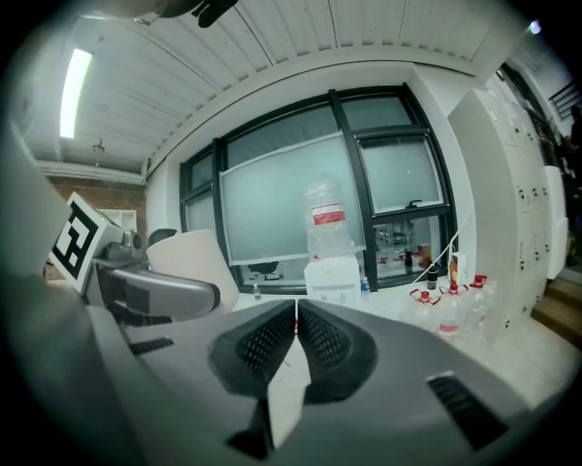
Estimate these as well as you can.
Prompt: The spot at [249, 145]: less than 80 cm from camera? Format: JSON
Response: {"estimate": false}

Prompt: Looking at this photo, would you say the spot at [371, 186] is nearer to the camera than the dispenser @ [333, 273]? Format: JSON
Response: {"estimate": false}

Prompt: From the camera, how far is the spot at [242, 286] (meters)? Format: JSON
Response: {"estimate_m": 1.724}

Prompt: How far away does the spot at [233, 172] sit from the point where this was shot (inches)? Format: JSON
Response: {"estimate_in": 63.9}

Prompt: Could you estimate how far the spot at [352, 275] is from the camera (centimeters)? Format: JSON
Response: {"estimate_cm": 66.3}

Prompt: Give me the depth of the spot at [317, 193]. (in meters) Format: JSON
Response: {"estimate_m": 0.721}

